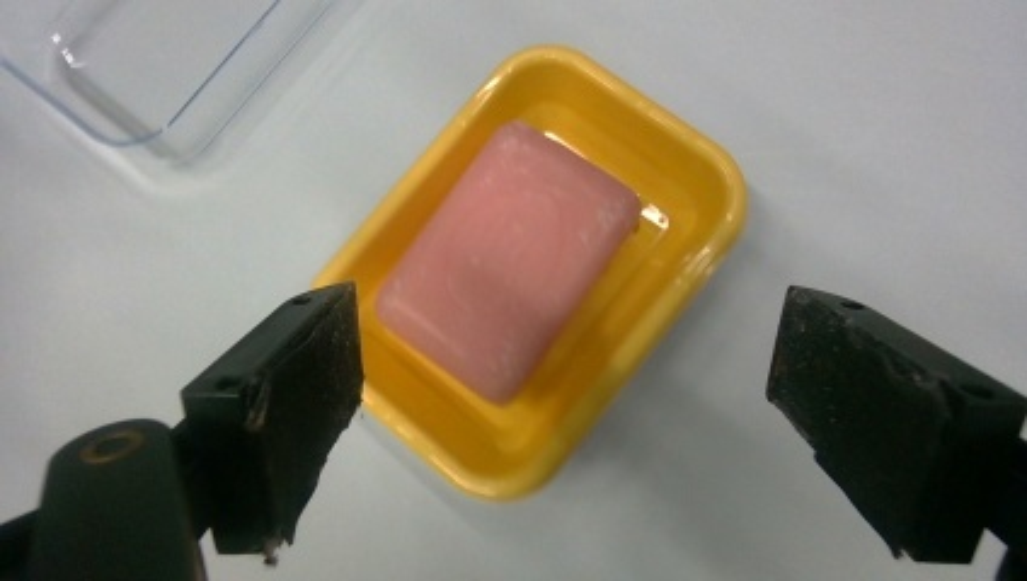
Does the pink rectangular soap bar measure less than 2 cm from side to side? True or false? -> False
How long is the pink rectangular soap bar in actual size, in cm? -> About 7 cm
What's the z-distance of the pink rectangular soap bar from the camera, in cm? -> About 15 cm
